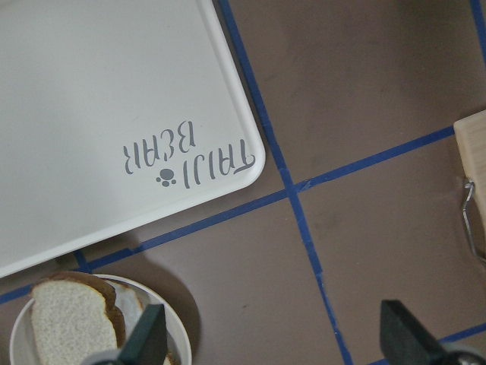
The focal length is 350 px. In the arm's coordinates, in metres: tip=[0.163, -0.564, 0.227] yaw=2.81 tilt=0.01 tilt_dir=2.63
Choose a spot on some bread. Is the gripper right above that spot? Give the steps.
Bread: pixel (78, 322)
Spot straight below the gripper: (253, 211)
Offset right in the picture ≈ -0.181 m
Offset up in the picture ≈ -0.102 m
Picture right, in the arm's axes = (cos(yaw), sin(yaw)) = (cos(2.81), sin(2.81)) = (-0.946, 0.326)
Picture up, in the arm's axes = (-sin(yaw), cos(yaw)) = (-0.326, -0.946)
Move = offset right × picture right + offset up × picture up = -0.181 × (-0.946, 0.326) + (-0.102) × (-0.326, -0.946) = (0.204, 0.037) m
Goal = tip + move = (0.163, -0.564) + (0.204, 0.037) = (0.367, -0.527) m
Distance to move = √(0.204² + 0.037²) = 0.207 m
Lined up (within 0.02 m)? 0.207 ≥ 0.02, so no
